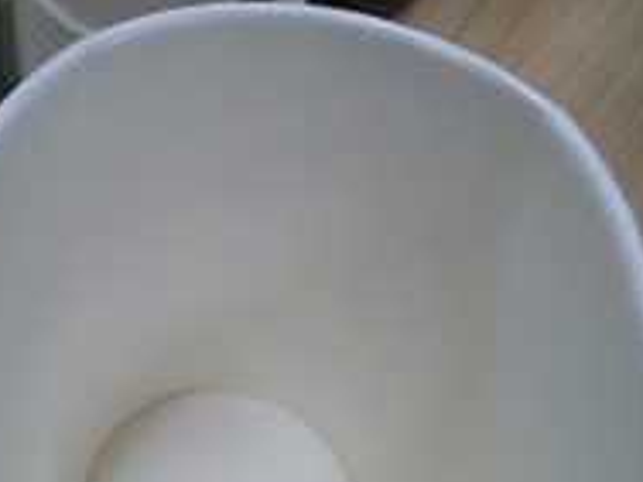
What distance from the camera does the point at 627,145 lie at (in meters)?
0.284

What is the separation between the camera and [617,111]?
291 mm

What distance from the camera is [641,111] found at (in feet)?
0.965

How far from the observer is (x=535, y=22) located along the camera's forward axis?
11.99 inches

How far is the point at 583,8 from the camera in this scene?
1.035 ft
